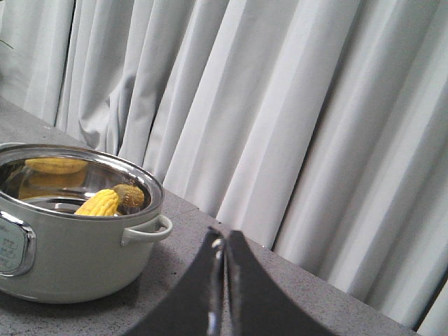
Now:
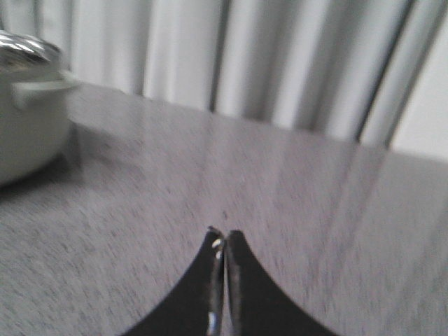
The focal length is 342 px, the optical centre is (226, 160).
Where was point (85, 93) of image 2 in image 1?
[168, 205]
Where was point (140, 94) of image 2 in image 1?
[212, 216]
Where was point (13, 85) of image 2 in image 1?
[125, 229]
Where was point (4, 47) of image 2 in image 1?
[124, 173]
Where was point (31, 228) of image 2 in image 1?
out of view
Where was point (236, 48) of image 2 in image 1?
[308, 203]
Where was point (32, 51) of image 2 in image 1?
[143, 183]
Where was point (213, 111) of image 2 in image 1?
[273, 252]
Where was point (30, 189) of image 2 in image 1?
[105, 307]
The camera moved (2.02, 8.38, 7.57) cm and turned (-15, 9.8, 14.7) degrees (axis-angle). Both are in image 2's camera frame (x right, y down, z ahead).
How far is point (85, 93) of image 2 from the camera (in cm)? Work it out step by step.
Match in image 1: (168, 205)
Lens distortion: small
Without the rotation = (168, 205) rotated by (15, -9.8, -14.7) degrees = (109, 137)
Parallax in y = 137 - 93 = 44 px
Pixels from centre = 137 - 160 = -23 px
Depth = (focal length * move down - pixels from centre * move ahead) / parallax = (342 * 8.38 - (-23) * 7.57) / 44 = (2865.96 - (-174.11)) / 44 = 3040.07 / 44 = 69.1 cm
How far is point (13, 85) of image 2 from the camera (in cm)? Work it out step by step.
Match in image 1: (125, 229)
Lens distortion: small
Without the rotation = (125, 229) rotated by (15, -9.8, -14.7) degrees = (72, 173)
Parallax in y = 173 - 85 = 88 px
Pixels from centre = 173 - 160 = 13 px
Depth = (focal length * move down - pixels from centre * move ahead) / parallax = (342 * 8.38 - 13 * 7.57) / 88 = (2865.96 - 98.41) / 88 = 2767.55 / 88 = 31.4 cm
